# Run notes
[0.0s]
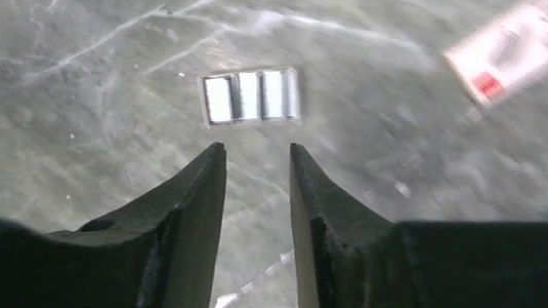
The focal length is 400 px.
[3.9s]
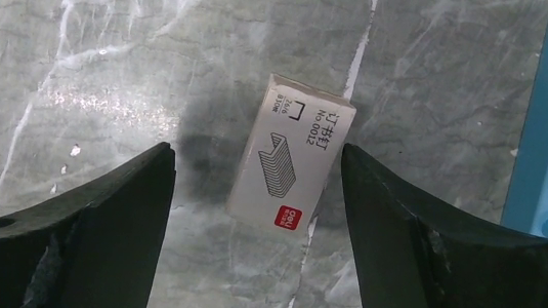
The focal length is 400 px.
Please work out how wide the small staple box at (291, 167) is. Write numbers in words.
three centimetres

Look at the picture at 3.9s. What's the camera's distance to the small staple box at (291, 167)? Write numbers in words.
fourteen centimetres

